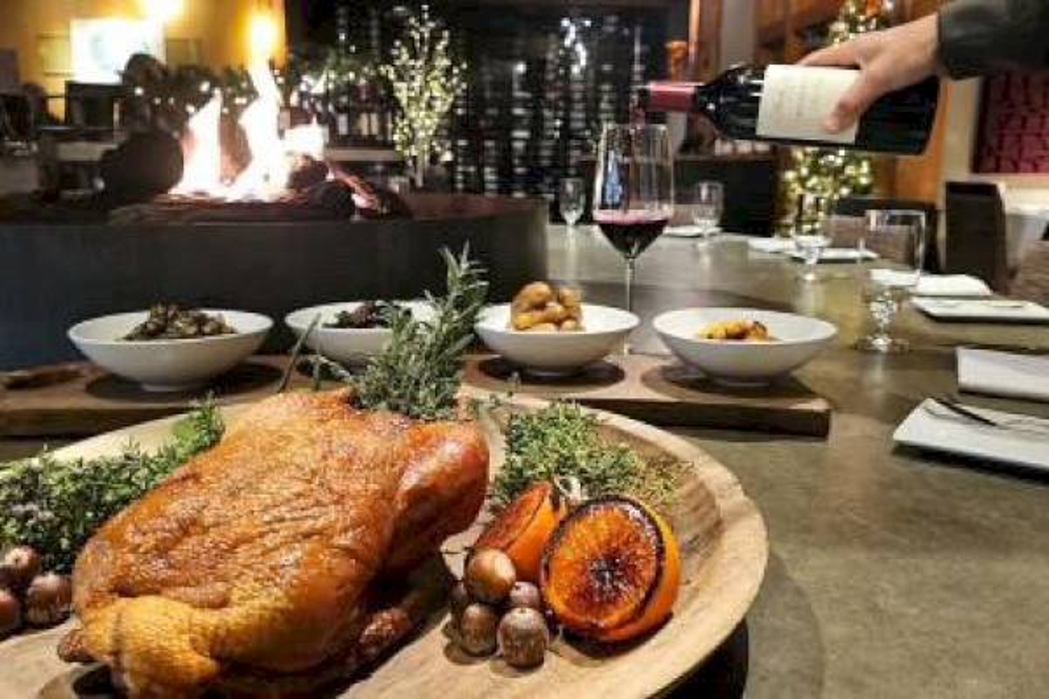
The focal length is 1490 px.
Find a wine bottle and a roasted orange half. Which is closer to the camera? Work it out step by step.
Wine bottle: at (798, 107), depth ≈ 138.5 cm
Roasted orange half: at (611, 570), depth ≈ 87.4 cm
Depths: 87.4 < 138.5
Answer: roasted orange half
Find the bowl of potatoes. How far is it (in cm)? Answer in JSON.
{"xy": [553, 329], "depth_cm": 131.5}
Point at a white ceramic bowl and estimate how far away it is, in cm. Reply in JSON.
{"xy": [168, 352], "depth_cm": 123.4}
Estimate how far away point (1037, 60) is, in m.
1.425
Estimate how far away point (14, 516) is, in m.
0.919
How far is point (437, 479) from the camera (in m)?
0.884
